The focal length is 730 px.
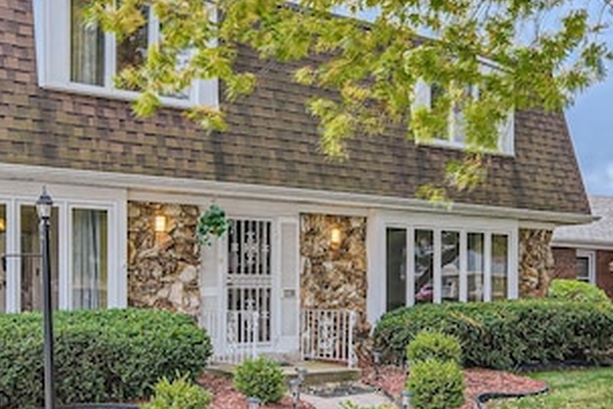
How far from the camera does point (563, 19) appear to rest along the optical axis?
5692 millimetres

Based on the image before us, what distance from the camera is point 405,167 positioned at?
12383mm

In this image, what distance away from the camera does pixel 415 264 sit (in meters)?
12.7

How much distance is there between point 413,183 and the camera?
40.6 ft

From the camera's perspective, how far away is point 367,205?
11766mm

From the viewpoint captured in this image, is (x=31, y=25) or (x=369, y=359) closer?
(x=31, y=25)

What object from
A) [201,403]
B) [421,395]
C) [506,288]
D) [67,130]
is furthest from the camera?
[506,288]

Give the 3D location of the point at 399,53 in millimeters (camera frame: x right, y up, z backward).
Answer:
(679, 1134, -5604)

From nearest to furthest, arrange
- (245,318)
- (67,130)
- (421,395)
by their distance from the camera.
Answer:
1. (421,395)
2. (67,130)
3. (245,318)

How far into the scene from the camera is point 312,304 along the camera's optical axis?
1143 cm

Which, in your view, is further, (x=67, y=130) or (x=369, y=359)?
(x=369, y=359)

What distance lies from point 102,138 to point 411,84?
4.47 metres

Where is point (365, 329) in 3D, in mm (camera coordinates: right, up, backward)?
(900, -1992, -11938)

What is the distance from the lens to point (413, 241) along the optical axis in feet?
41.4

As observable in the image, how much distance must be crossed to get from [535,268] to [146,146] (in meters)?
8.51

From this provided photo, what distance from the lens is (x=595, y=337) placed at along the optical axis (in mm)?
12346

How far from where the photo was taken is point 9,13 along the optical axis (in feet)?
27.6

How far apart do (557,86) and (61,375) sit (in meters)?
5.37

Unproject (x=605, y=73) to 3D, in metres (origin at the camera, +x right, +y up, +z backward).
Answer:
(2.58, 1.14, -6.78)

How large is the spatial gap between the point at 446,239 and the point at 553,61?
7413mm

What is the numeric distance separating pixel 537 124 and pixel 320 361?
6.75 meters

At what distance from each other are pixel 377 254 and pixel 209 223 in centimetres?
342

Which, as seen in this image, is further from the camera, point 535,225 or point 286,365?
point 535,225
